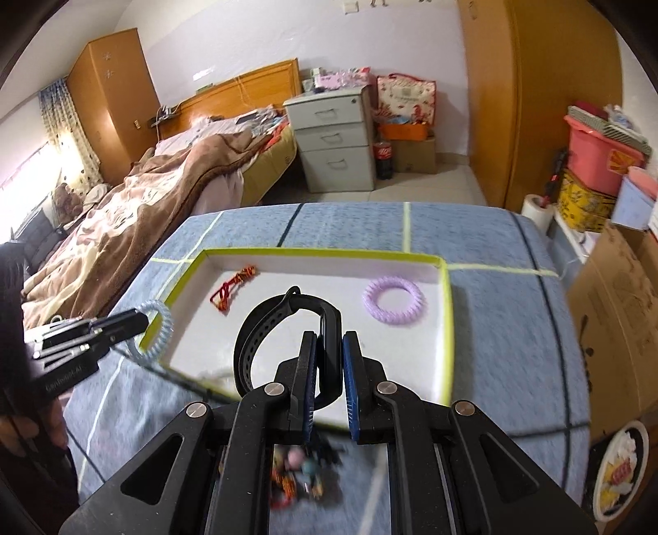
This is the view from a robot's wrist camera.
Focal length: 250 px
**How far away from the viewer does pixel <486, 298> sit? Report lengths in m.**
It's about 0.205 m away.

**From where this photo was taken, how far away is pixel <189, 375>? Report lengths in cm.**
The depth is 20.6 cm.

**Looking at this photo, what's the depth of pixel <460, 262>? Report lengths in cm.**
It's roughly 24.0 cm from the lens.

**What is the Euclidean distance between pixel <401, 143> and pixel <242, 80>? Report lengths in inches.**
My estimate is 46.0 in.

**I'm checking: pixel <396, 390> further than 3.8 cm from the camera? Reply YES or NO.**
YES.

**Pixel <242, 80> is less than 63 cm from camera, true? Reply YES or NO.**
NO.

